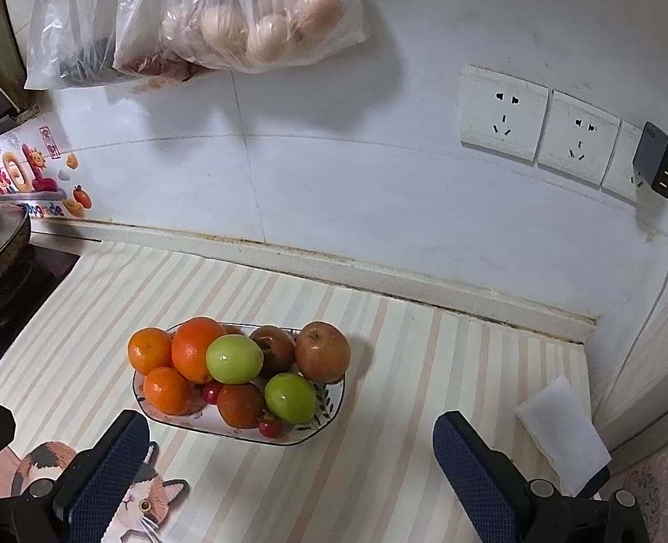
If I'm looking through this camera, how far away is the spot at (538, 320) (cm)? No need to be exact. 46cm from the camera.
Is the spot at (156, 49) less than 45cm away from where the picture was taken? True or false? True.
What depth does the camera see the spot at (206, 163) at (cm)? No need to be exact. Around 47cm.
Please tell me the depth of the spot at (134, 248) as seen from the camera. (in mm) I'd say 634mm.
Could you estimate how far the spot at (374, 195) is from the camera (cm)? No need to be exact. The spot at (374, 195) sits about 44cm away.
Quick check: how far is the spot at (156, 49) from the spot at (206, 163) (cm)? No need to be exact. It comes to 22cm.
